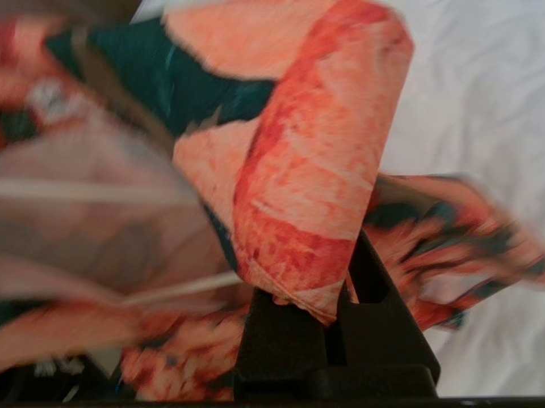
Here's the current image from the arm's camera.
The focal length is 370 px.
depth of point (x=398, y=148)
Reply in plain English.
I'd say 421 mm.
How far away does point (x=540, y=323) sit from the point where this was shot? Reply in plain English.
Close to 349 mm.
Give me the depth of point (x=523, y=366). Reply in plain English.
Roughly 351 mm.
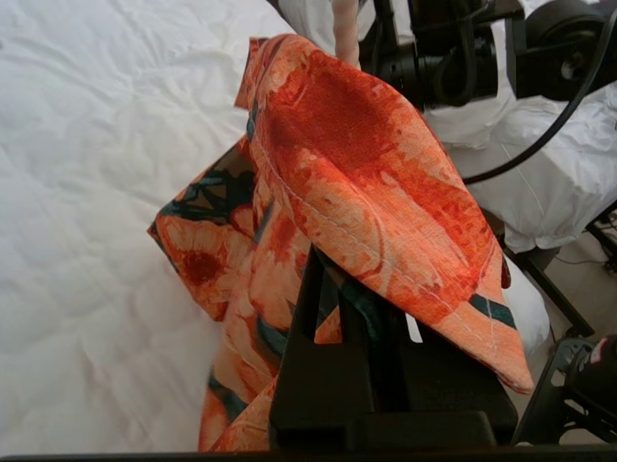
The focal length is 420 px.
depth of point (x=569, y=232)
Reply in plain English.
I'd say 1109 mm.
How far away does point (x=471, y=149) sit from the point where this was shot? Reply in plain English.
Close to 1097 mm.
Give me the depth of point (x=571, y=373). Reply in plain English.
Roughly 553 mm.
